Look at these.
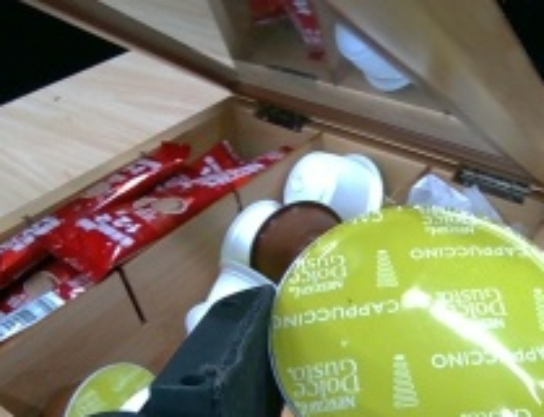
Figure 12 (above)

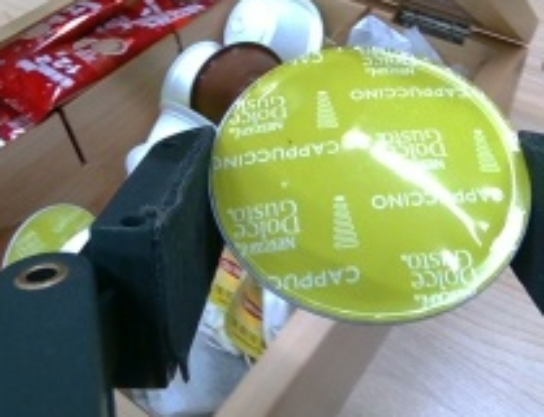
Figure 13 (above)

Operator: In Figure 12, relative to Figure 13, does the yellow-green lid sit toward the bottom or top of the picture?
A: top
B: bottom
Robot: B
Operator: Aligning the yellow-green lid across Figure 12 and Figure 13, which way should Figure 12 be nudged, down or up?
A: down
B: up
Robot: B
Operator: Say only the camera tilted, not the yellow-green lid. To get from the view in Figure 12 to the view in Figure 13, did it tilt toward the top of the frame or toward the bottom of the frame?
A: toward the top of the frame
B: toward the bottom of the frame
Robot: B
